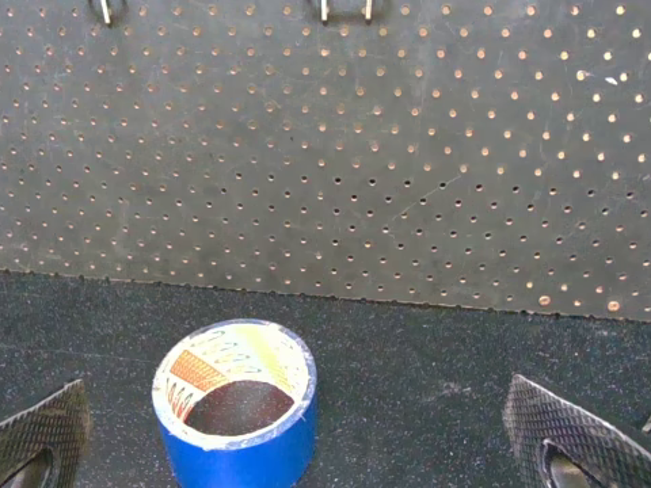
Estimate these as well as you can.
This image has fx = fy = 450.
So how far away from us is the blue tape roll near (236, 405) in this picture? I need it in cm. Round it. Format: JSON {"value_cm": 28}
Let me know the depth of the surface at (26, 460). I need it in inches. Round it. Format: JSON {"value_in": 3}
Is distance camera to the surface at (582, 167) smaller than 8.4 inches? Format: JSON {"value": false}
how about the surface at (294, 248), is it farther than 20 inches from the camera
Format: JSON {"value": false}
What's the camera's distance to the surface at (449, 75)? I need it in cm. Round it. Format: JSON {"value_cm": 30}
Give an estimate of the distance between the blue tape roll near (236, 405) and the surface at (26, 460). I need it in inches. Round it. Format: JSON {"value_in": 9}
